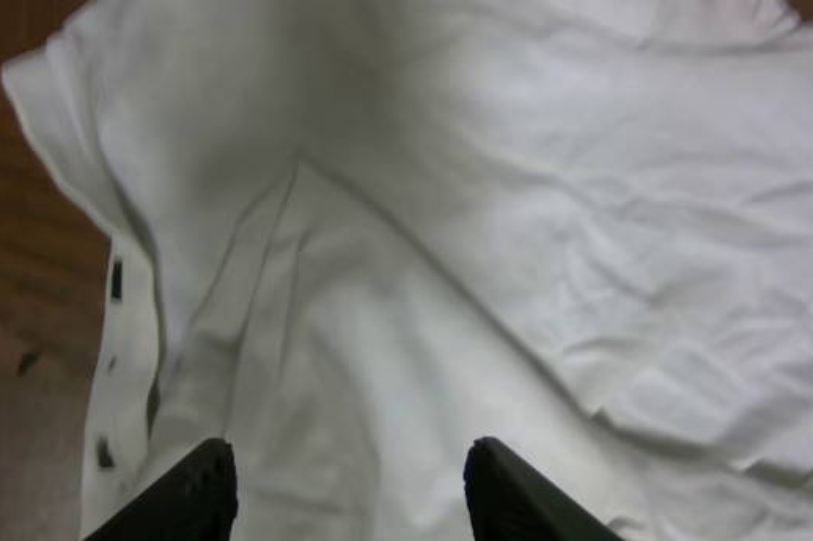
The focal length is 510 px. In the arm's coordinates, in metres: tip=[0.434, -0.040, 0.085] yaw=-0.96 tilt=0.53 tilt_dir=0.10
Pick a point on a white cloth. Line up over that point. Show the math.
White cloth: pixel (472, 213)
Spot straight below the gripper: (279, 376)
Gap right in the picture ≈ 0.076 m
Gap up in the picture ≈ 0.062 m
Picture right, in the arm's axes = (cos(yaw), sin(yaw)) = (cos(-0.96), sin(-0.96)) = (0.574, -0.819)
Picture up, in the arm's axes = (-sin(yaw), cos(yaw)) = (0.819, 0.574)
Move = gap right × picture right + gap up × picture up = 0.076 × (0.574, -0.819) + 0.062 × (0.819, 0.574) = (0.094, -0.027) m
Target = tip + move = (0.434, -0.040) + (0.094, -0.027) = (0.528, -0.067) m
Distance to move = √(0.094² + (-0.027)²) = 0.098 m
Lined up before the move (within 0.02 m)? 0.098 ≥ 0.02, so no
